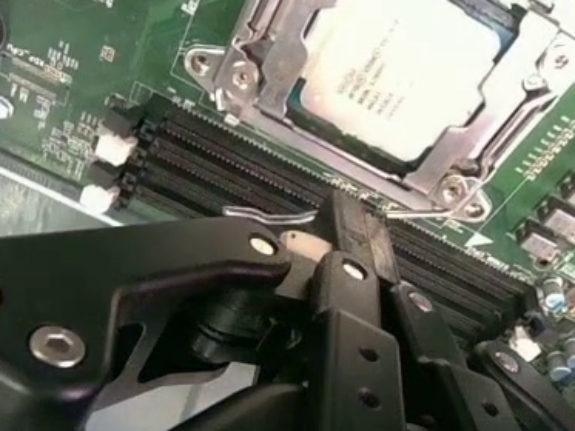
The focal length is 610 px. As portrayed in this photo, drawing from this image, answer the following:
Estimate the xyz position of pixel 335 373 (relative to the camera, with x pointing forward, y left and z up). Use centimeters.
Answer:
(8.4, -0.7, -2.2)

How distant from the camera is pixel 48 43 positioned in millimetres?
184

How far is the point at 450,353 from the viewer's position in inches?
4.39

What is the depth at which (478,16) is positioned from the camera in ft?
0.503

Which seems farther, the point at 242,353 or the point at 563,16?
the point at 563,16

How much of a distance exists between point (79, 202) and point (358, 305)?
13.2 centimetres

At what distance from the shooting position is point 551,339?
19.6cm

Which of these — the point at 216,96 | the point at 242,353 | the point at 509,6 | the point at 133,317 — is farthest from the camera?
the point at 216,96

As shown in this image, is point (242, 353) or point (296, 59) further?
point (296, 59)

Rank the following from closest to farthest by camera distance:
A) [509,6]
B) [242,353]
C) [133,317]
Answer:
[133,317], [242,353], [509,6]

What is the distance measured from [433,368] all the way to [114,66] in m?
0.132

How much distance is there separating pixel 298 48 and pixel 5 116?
0.326ft

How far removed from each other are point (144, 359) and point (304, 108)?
96 mm

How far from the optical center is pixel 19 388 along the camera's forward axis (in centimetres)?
6.5

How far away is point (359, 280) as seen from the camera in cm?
11.9

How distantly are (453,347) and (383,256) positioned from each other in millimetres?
31

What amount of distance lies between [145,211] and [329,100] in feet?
0.259

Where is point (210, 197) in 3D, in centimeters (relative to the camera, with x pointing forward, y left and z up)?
(20.3, 2.5, 0.6)

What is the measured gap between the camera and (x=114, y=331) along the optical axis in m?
0.079

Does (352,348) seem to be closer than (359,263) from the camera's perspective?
Yes

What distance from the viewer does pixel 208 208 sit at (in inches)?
8.10

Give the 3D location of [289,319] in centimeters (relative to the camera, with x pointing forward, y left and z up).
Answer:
(11.3, 0.0, -1.9)

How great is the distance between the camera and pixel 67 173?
211 mm
